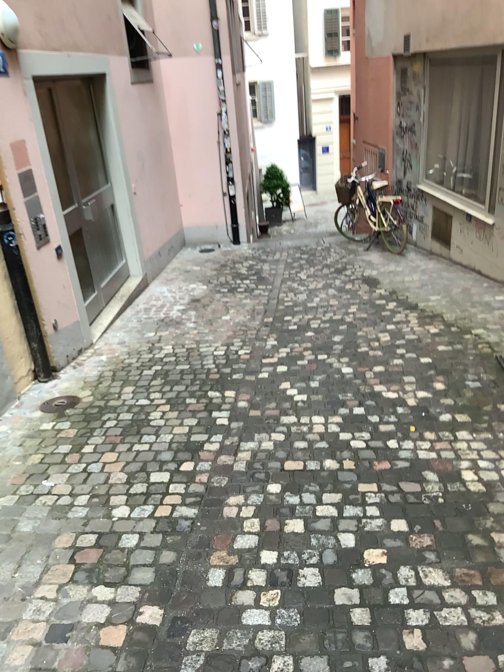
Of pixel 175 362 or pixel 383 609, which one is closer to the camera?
pixel 383 609

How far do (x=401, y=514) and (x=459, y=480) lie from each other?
0.41m

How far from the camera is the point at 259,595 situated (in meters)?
2.02

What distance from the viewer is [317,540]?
228 cm

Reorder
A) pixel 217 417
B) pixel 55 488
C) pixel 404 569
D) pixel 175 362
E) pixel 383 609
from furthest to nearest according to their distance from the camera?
pixel 175 362 → pixel 217 417 → pixel 55 488 → pixel 404 569 → pixel 383 609

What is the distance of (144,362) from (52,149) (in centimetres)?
185

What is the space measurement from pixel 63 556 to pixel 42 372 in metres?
2.10

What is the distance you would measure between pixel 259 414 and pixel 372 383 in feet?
2.77

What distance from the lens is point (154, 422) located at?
11.2ft

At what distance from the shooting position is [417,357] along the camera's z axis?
4.10 m

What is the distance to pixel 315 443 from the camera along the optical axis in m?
3.07

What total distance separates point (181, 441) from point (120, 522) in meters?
0.78

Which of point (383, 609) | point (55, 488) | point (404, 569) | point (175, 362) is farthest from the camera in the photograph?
point (175, 362)

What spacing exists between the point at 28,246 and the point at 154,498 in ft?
7.31

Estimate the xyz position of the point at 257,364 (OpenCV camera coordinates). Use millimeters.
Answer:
(48, 275, 4250)

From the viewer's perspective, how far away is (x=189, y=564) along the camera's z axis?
7.21ft

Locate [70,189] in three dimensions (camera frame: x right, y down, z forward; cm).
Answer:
(-153, -119, 478)

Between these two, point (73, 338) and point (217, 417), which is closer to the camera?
point (217, 417)

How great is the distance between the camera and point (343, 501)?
99.6 inches

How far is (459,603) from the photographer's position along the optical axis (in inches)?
75.4

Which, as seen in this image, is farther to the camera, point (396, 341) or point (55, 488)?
point (396, 341)

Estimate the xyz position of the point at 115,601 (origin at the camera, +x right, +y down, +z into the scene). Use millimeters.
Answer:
(-489, 985, 2025)

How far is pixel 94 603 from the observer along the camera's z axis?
202cm
